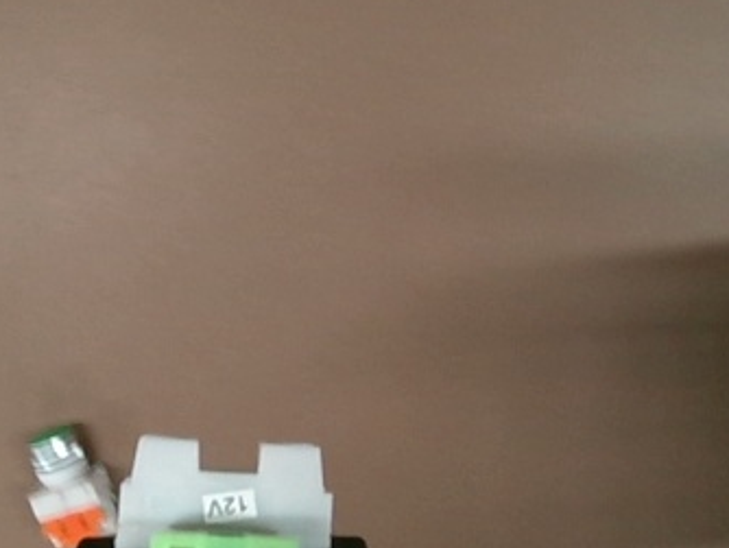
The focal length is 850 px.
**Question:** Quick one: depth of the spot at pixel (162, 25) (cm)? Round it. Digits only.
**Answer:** 44

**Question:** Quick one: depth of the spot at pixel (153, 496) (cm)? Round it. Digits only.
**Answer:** 15

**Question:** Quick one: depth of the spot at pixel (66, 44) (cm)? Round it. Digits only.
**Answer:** 43

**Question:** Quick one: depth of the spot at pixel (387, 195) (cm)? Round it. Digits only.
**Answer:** 46

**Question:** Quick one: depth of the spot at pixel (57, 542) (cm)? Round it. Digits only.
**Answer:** 44

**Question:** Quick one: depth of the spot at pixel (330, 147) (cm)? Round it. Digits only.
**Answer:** 45

